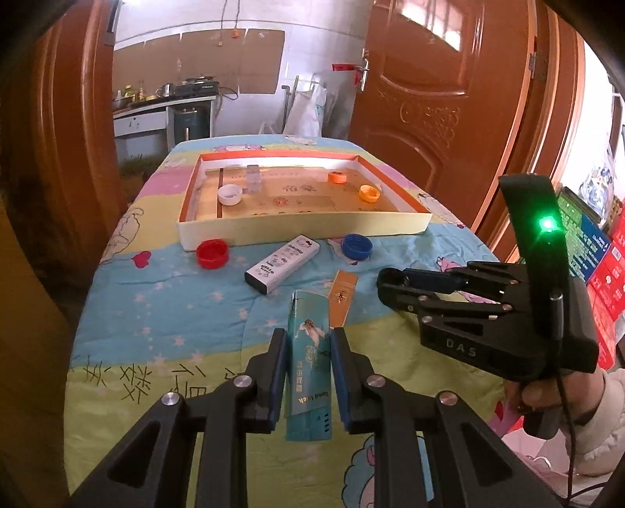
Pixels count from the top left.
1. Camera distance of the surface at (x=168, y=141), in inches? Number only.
51.1
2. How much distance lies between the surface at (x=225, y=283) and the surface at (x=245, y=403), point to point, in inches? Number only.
5.3
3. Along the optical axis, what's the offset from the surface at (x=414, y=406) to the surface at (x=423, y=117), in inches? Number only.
22.3
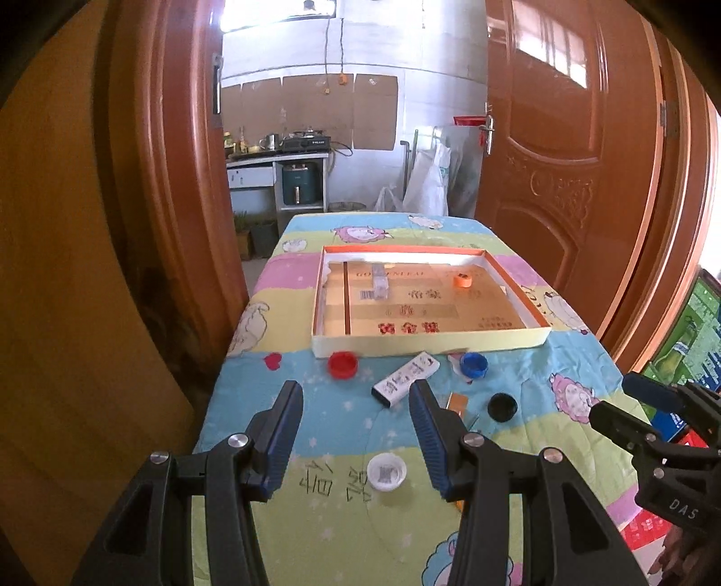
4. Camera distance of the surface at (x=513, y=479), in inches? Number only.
2.4
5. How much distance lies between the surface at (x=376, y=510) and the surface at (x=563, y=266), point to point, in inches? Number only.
32.2
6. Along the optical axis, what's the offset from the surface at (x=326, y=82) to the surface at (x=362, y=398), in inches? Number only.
-50.6
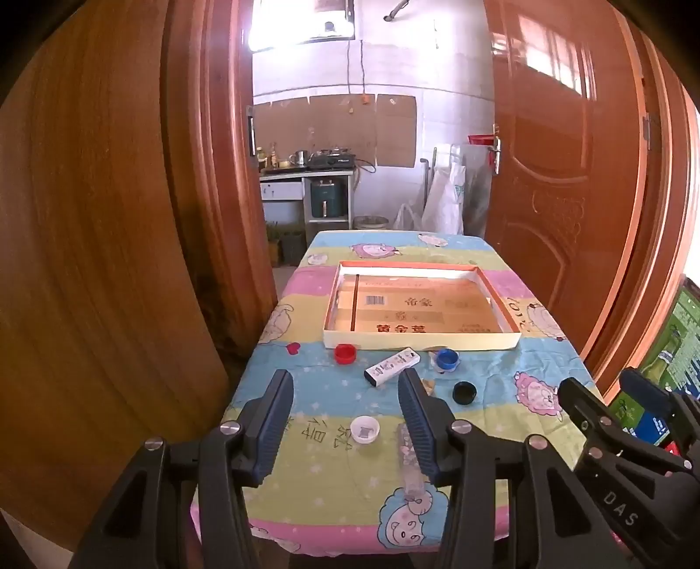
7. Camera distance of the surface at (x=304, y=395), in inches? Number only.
12.1
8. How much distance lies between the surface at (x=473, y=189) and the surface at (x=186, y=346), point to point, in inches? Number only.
74.9
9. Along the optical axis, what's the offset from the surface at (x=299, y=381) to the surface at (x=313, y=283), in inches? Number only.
8.1
